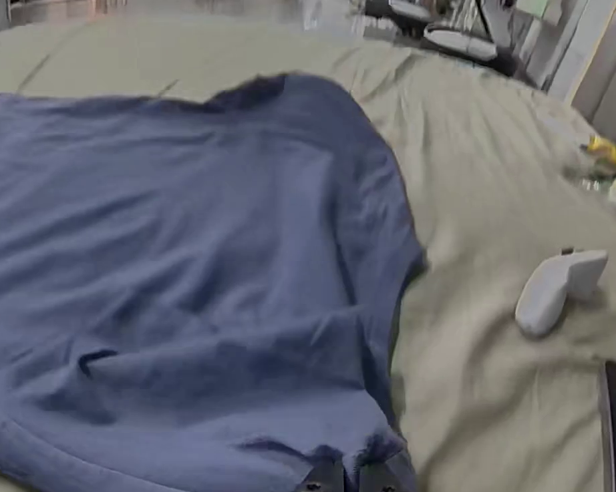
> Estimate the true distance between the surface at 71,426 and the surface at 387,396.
18.5 centimeters.
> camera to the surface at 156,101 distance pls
43.6 centimeters.
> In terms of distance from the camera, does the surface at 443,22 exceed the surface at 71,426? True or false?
True.
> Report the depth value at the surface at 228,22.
87.9 centimeters.
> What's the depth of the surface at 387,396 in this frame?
20.8 centimeters.
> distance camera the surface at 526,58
333.0 centimeters.
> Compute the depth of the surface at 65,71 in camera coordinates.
55.5 centimeters.
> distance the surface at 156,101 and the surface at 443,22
410.8 centimeters.
